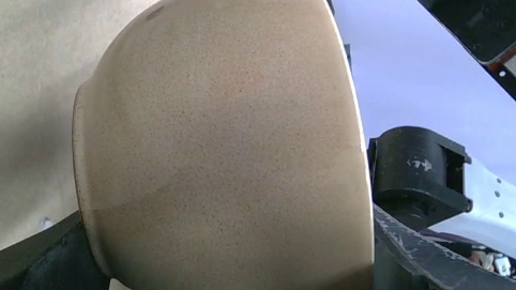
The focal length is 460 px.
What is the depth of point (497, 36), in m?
0.197
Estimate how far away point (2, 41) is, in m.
0.166
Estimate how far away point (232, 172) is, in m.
0.095
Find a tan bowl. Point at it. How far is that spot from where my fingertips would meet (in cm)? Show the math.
Where the fingertips would meet: pixel (234, 199), depth ~ 14.8 cm
Tan bowl: pixel (224, 199), depth ~ 9.6 cm
Forward = object depth - fingertip depth = 9.6 - 14.8 = -5.2 cm
Right of the fingertips ~ 0.1 cm
Down from the fingertips ~ -0.9 cm
Straight-line distance = sqrt(forward**2 + right**2 + down**2) = sqrt((-5.2)**2 + 0.1**2 + (-0.9)**2) = 5.3 cm
